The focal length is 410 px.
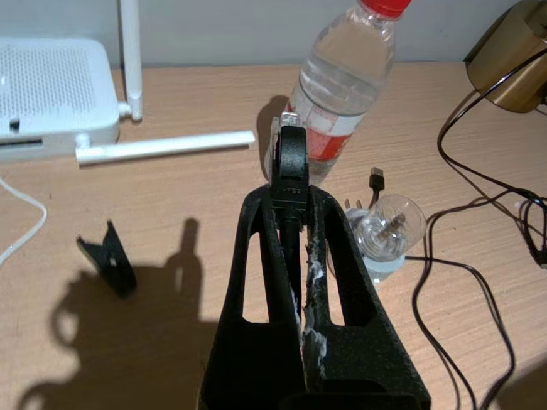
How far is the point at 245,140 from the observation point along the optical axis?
428mm

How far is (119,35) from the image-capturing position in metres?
0.436

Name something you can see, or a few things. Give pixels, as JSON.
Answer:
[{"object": "ethernet cable", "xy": [289, 121]}]

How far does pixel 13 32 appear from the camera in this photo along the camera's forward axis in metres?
0.396

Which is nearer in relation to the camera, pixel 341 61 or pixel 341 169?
pixel 341 61

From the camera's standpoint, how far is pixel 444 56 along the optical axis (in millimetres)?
647

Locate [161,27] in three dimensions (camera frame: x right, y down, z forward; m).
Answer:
(-0.122, -0.194, 0.445)

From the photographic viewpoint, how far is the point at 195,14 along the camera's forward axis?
1.465 feet

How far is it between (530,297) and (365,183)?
0.209 metres

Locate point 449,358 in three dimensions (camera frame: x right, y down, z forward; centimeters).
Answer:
(15.6, 13.7, 36.4)

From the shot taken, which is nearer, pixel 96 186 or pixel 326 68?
pixel 326 68

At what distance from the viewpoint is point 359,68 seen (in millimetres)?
313

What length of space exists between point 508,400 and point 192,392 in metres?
0.279

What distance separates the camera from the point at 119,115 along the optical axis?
40.9 cm

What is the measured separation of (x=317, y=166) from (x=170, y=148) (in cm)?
14.6

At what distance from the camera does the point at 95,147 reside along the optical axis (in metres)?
0.374

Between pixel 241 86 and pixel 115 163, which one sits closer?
pixel 115 163

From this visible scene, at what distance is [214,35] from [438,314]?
1.265ft
